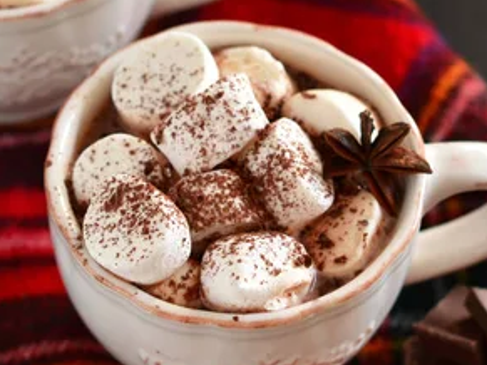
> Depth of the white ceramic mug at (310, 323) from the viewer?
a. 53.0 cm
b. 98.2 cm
a. 53.0 cm
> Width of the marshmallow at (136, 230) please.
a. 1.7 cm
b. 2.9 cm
b. 2.9 cm
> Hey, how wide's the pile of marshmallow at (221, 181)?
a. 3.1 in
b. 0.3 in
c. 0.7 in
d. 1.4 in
a. 3.1 in
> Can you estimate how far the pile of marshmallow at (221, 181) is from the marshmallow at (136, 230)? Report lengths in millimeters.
30 mm
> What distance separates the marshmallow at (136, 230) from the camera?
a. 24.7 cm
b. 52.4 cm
b. 52.4 cm
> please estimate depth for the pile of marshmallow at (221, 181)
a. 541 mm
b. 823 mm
a. 541 mm
